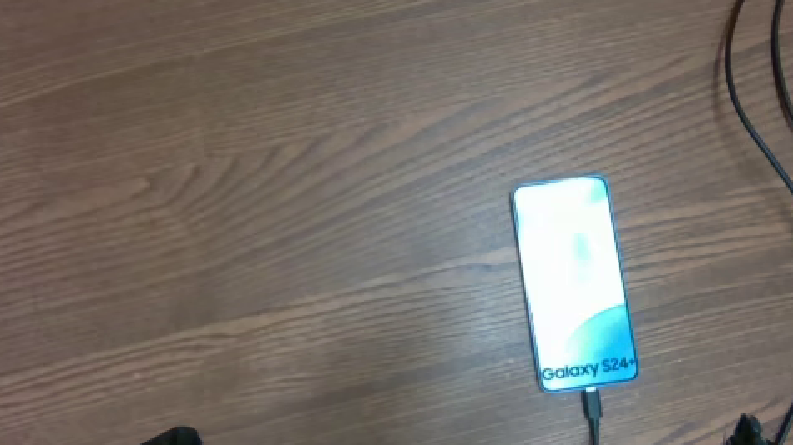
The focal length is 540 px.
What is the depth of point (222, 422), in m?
0.389
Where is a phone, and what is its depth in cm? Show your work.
Pixel: (565, 219)
Opposite edges: (558, 180), (589, 385)
Size in pixels = sqrt((589 - 558)**2 + (385 - 180)**2) = 207 px
Actual size ~ 15.5 cm
Distance from the camera = focal length * actual size / size in pixels = 540 * 15.5 / 207 = 40.4 cm
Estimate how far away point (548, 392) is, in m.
0.403
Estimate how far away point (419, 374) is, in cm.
40.1
